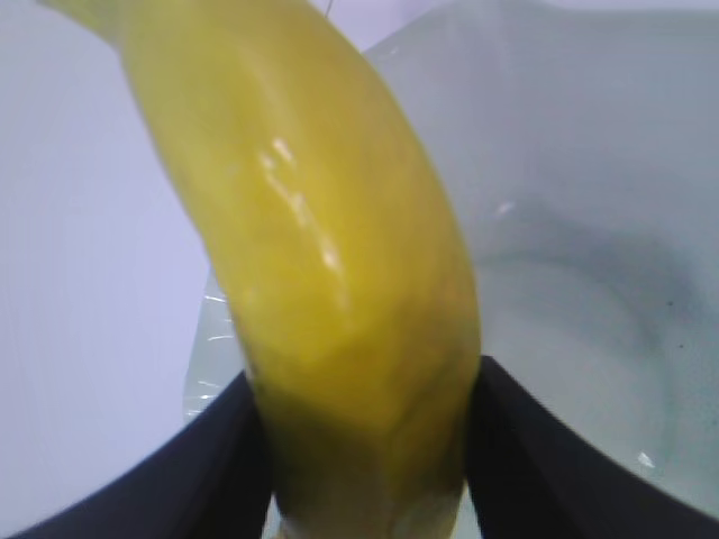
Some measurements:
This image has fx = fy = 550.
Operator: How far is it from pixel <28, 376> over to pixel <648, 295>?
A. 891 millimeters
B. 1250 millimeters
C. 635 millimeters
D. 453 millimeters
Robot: D
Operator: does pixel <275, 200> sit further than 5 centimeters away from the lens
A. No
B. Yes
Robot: B
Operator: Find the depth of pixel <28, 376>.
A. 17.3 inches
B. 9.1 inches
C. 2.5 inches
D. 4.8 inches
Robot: A
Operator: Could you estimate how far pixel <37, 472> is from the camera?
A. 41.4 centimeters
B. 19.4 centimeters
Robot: A
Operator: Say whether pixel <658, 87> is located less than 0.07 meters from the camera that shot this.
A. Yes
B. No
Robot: B
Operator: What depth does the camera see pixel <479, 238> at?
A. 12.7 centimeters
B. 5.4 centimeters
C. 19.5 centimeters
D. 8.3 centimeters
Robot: C
